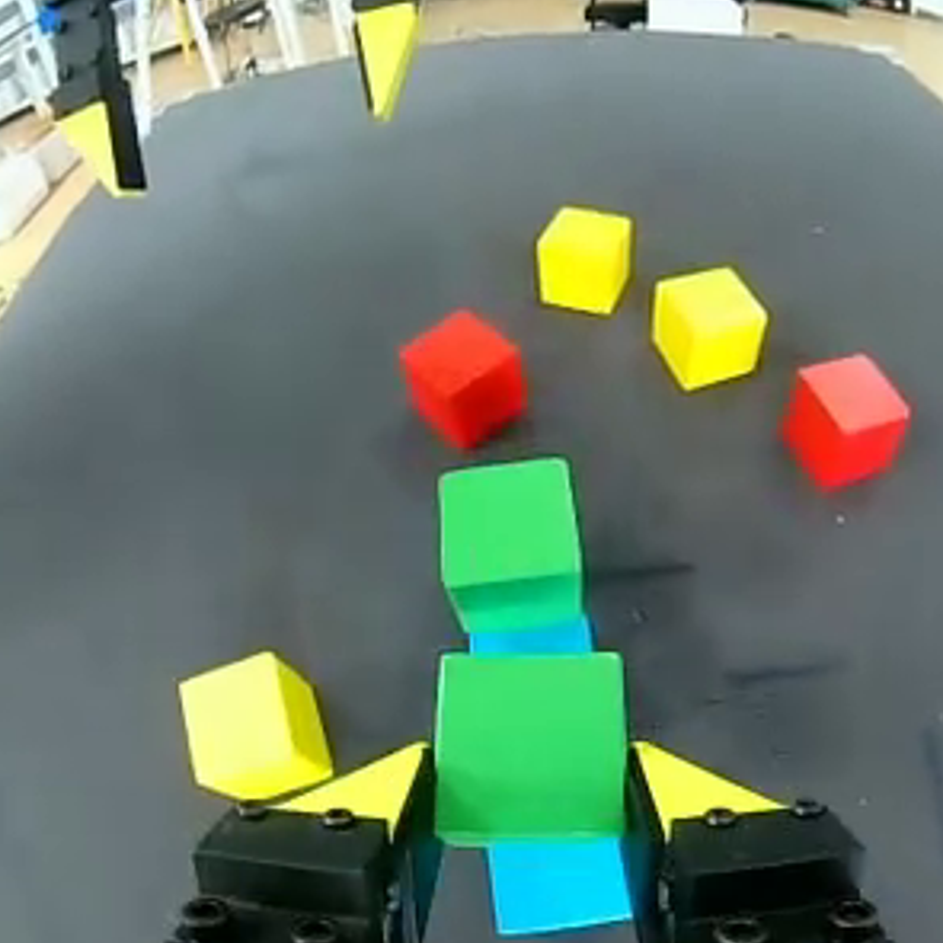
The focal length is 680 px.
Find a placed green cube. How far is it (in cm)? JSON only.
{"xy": [509, 541], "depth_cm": 14.7}
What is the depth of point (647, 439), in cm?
23.5
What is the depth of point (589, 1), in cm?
254.5
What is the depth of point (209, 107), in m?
0.448
